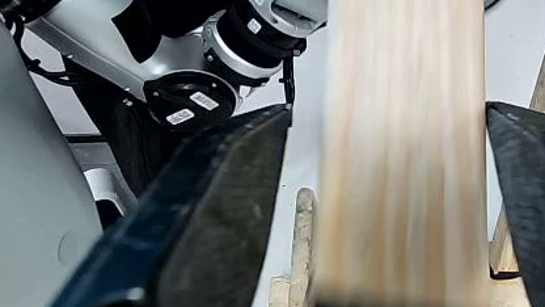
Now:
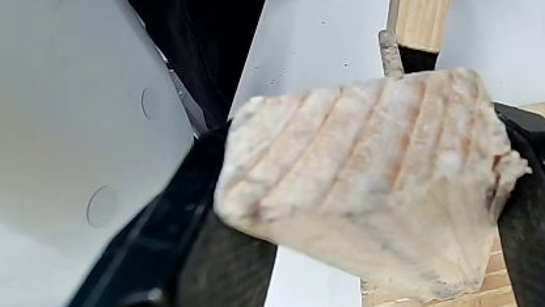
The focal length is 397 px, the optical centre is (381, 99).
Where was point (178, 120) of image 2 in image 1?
hidden
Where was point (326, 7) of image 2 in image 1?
hidden
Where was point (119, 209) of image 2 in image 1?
out of view
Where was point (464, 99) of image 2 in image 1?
moved
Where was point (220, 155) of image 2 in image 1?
on the gripper
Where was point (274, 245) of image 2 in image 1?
on the gripper
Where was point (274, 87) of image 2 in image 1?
hidden
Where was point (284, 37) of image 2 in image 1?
hidden
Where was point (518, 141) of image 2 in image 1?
on the gripper
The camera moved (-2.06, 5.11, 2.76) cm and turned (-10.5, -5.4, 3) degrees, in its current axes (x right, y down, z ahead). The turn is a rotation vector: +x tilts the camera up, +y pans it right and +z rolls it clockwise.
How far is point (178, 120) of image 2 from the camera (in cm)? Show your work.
Same point in image 1: hidden, so can't triangulate
Depth ~ 28.6 cm
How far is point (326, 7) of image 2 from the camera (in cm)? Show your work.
Same point in image 1: hidden, so can't triangulate
Depth ~ 48.6 cm
